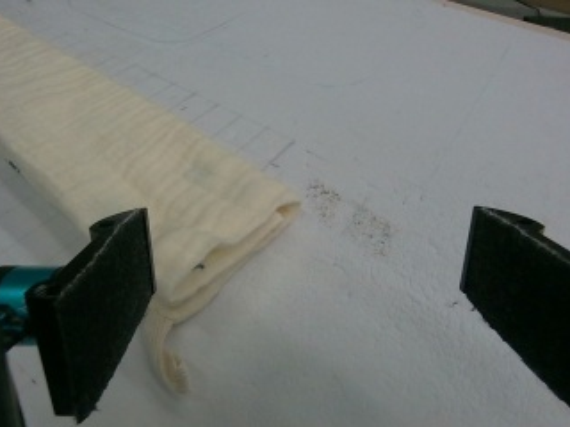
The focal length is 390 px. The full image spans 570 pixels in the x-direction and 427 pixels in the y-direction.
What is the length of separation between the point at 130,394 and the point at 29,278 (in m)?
0.078

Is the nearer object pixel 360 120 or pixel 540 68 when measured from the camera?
pixel 360 120

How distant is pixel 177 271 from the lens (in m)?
0.145

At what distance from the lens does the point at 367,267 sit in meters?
0.173

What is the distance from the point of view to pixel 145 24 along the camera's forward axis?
0.314 m

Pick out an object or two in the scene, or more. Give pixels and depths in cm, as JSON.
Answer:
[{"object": "cloth", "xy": [95, 152], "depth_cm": 18.3}]

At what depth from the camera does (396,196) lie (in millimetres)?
203

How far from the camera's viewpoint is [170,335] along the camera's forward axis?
0.478 ft

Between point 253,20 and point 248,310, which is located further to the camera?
point 253,20

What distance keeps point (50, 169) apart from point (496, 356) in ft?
0.666

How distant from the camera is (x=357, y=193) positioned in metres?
0.202

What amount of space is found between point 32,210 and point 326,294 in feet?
0.471

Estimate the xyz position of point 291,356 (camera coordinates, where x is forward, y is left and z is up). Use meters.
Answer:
(0.144, -0.002, -0.053)

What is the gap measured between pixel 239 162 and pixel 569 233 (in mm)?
164

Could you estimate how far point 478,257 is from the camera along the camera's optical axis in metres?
0.097

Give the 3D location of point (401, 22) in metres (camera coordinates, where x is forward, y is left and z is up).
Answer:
(0.344, -0.102, 0.168)

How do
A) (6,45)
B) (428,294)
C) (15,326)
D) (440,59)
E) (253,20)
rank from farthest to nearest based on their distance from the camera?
(253,20), (440,59), (6,45), (428,294), (15,326)

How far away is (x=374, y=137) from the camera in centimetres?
23.4
